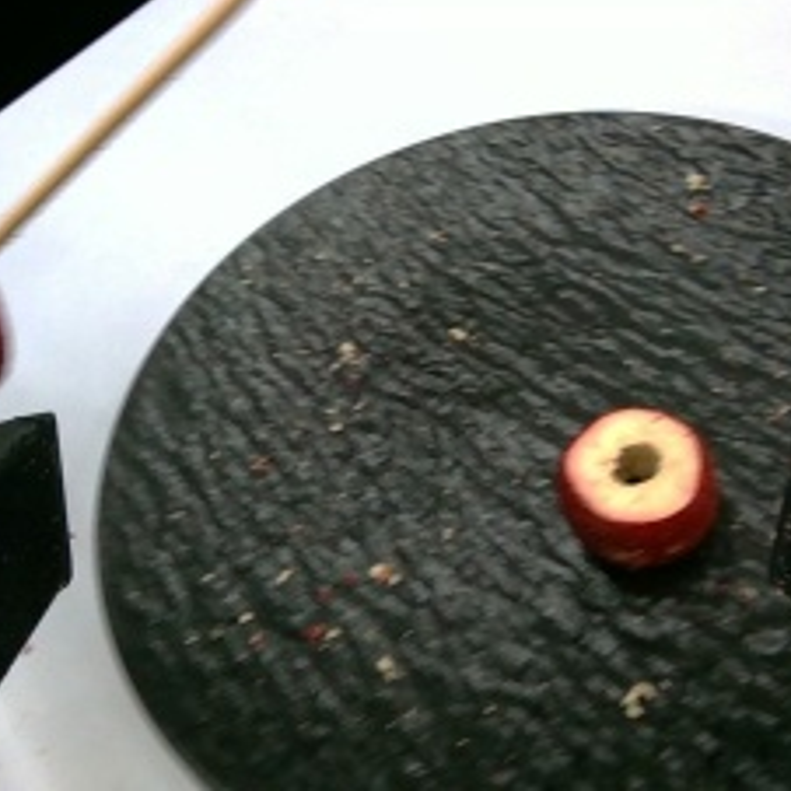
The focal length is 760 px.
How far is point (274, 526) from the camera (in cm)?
19.1
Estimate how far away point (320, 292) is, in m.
0.23
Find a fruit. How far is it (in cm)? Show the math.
Position in the image: (635, 477)
Opposite edges: (638, 407), (638, 565)
Size in the image = 565 − 407 = 158 px
Physical size ≈ 3.1 cm
Depth = focal length × physical size ÷ size in the image = 760 × 3.1 ÷ 158 = 14.9 cm
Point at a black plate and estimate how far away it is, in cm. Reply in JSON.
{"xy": [565, 267], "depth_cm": 21.1}
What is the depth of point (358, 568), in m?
0.18
